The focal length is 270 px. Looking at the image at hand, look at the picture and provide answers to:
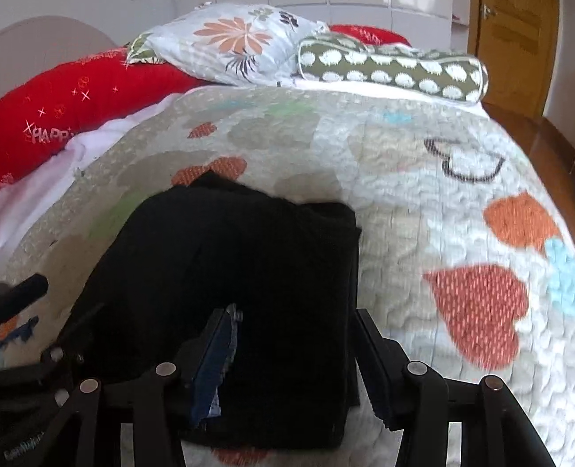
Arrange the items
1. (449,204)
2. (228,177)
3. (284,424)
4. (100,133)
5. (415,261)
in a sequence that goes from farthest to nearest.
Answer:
(100,133) → (228,177) → (449,204) → (415,261) → (284,424)

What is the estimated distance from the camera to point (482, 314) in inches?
5.96

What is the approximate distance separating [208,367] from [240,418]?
61 mm

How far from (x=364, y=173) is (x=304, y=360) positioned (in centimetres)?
21.1

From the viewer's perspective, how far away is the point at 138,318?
0.134 metres

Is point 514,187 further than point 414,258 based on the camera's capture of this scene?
Yes

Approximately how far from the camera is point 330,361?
12.5 cm

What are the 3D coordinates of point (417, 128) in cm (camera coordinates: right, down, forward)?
(18.7, -15.3, 34.2)

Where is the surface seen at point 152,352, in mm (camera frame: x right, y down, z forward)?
(-73, 63, 124)

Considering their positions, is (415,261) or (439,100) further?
(439,100)

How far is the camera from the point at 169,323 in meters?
0.133

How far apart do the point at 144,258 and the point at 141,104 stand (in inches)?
23.56

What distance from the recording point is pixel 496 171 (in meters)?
0.255

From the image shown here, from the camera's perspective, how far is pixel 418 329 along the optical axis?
156 mm

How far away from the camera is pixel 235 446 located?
0.375 ft

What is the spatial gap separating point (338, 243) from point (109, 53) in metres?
0.780

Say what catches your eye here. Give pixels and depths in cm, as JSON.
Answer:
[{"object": "pants", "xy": [239, 277], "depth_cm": 14.7}]

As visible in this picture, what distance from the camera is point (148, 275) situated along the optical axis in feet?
0.490
